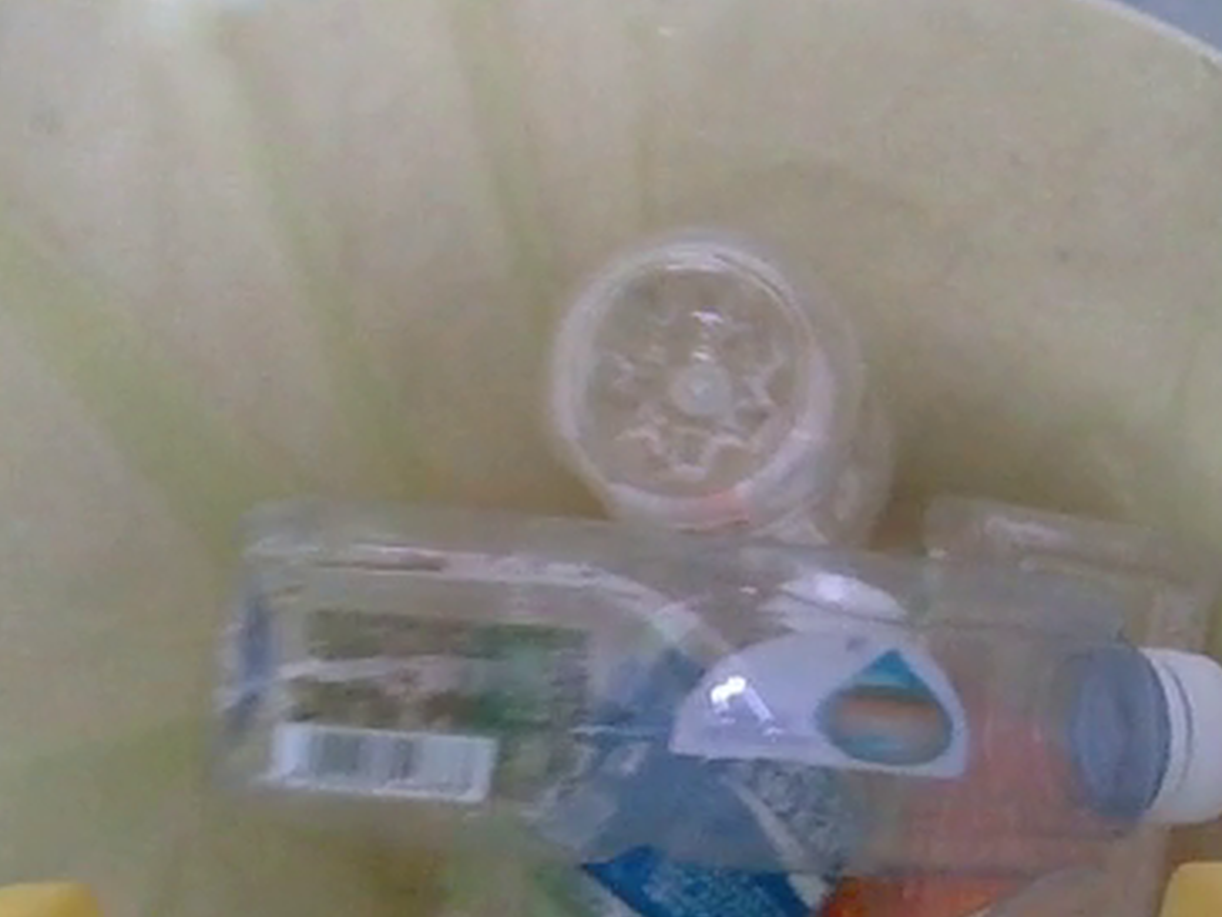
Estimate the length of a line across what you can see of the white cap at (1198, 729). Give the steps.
True size: about 3.0 cm
Edge pixels: (1198, 656), (1198, 821)
Apparent size = 821 - 656 = 165 px
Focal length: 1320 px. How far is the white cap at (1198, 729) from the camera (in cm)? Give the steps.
Distance from the camera = focal length * true size / apparent size = 1320 * 3.0 / 165 = 24.0 cm
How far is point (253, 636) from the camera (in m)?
0.188
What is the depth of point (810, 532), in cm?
27.4
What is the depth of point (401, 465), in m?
0.335
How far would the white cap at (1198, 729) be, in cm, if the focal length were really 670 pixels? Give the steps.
Distance from the camera = focal length * true size / apparent size = 670 * 3.0 / 165 = 12.2 cm
